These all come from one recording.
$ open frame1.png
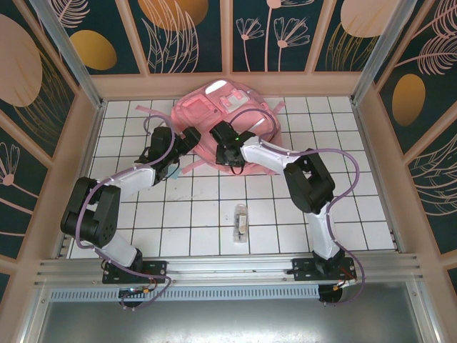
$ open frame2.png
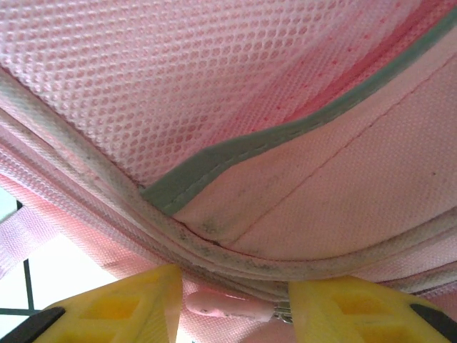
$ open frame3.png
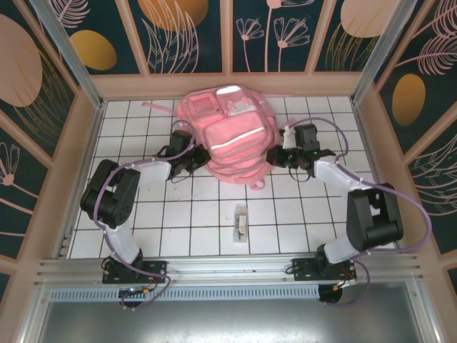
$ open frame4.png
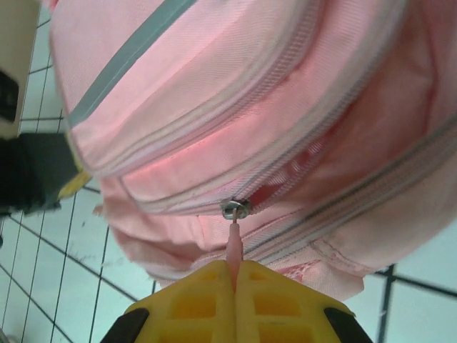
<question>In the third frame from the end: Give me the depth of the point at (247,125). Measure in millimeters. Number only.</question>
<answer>76</answer>
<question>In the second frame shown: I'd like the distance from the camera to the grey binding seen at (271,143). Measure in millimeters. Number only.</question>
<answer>75</answer>
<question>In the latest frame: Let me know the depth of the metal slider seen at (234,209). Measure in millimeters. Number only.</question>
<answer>128</answer>
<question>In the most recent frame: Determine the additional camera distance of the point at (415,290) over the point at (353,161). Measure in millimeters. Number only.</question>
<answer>24</answer>
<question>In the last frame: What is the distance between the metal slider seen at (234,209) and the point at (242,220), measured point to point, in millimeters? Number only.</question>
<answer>20</answer>
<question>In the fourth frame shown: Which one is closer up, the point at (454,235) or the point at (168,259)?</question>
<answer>point at (454,235)</answer>
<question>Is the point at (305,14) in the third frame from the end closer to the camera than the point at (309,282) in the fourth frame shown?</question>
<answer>Yes.</answer>
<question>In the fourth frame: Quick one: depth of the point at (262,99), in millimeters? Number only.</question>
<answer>122</answer>
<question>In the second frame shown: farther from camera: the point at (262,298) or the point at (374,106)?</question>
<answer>point at (262,298)</answer>
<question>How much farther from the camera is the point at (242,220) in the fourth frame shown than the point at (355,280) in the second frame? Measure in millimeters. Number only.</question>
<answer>71</answer>
